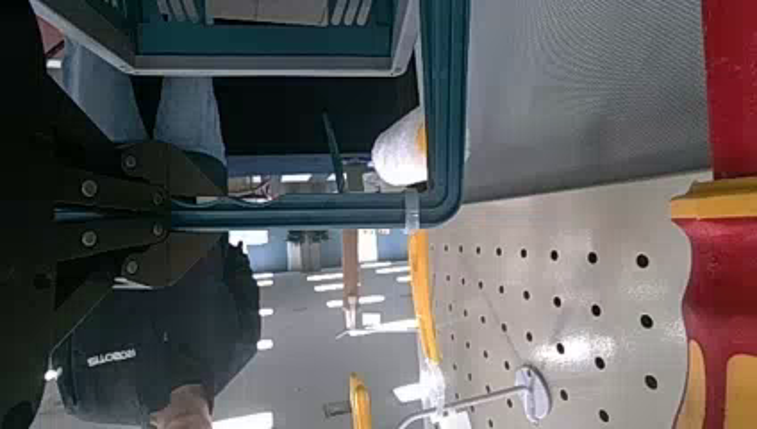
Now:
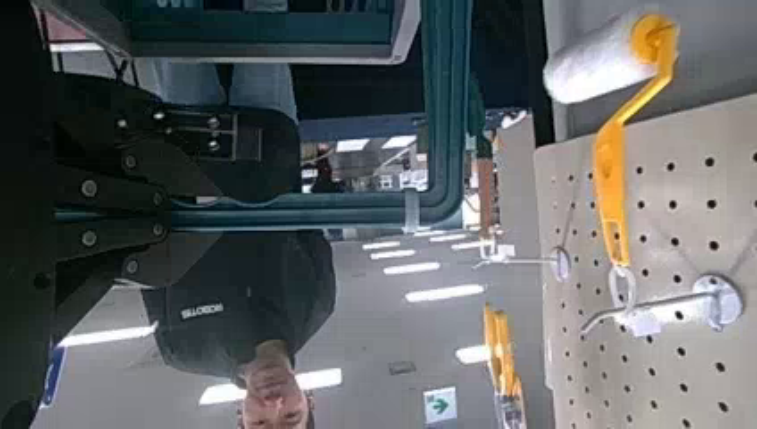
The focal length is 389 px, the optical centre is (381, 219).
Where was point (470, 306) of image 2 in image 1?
[406, 343]
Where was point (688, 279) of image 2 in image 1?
[513, 368]
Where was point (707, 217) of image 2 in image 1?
[524, 307]
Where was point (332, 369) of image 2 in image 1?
[263, 413]
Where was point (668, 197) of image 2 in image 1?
[498, 282]
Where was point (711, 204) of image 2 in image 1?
[526, 295]
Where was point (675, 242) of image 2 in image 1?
[504, 327]
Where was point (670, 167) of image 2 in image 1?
[498, 252]
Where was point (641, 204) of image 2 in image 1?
[481, 285]
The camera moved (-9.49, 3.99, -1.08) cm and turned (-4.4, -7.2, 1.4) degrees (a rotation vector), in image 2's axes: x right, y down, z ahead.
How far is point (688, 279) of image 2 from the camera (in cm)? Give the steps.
Match in image 1: (513, 368)
Lens distortion: small
With the camera's turn undone = (513, 368) rotated by (4.4, 7.2, -1.4) degrees = (569, 338)
Parallax in x = 569 − 688 = -119 px
Pixels from centre = 569 − 381 = 188 px
Depth = (focal length × move right − pixels from centre × move ahead) / parallax = (389 × (-9.49) − 188 × (-1.08)) / (-119) = (-3691.61 − (-203.04)) / (-119) = -3488.57 / (-119) = 29.3 cm
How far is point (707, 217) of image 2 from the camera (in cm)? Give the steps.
Match in image 1: (524, 307)
Lens distortion: small
With the camera's turn undone = (524, 307) rotated by (4.4, 7.2, -1.4) degrees = (582, 276)
Parallax in x = 582 − 707 = -125 px
Pixels from centre = 582 − 381 = 201 px
Depth = (focal length × move right − pixels from centre × move ahead) / parallax = (389 × (-9.49) − 201 × (-1.08)) / (-125) = (-3691.61 − (-217.08)) / (-125) = -3474.53 / (-125) = 27.8 cm
